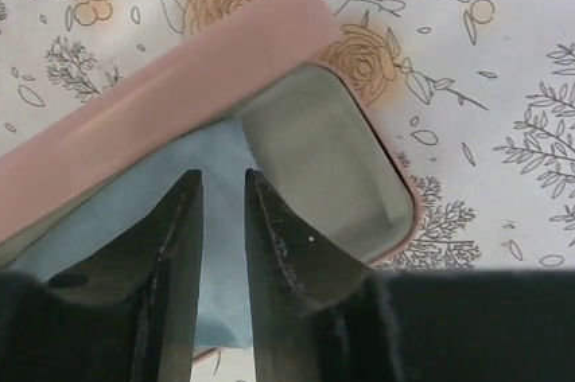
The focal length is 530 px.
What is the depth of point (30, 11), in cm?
18.4
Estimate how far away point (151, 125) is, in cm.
9.7
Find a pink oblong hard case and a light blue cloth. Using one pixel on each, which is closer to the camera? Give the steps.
Pink oblong hard case: at (174, 96), depth ≈ 9.6 cm
Light blue cloth: at (216, 149), depth ≈ 16.8 cm
Depths: 9.6 < 16.8
Closer: pink oblong hard case
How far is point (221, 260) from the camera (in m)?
0.17
